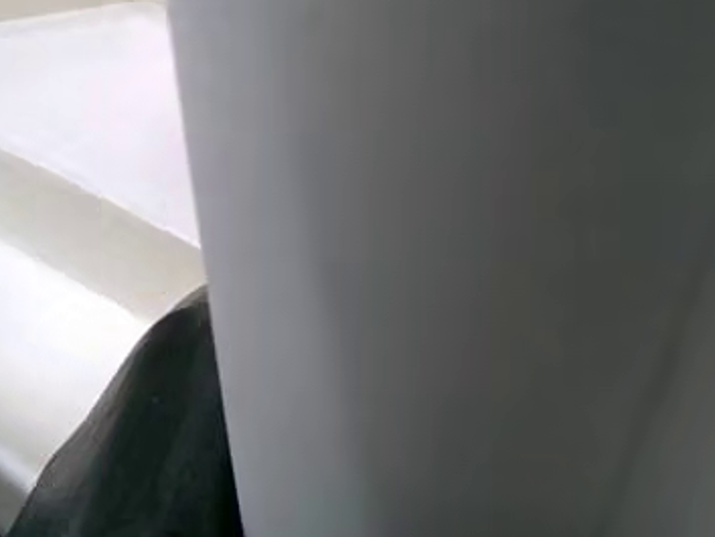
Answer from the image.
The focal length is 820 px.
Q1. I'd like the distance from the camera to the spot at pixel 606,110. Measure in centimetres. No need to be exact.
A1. 5 centimetres.

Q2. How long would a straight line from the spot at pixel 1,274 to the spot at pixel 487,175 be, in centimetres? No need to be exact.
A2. 12 centimetres.

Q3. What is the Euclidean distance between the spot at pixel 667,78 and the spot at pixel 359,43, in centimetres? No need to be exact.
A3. 2 centimetres.

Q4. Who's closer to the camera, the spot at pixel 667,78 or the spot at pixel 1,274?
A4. The spot at pixel 667,78.

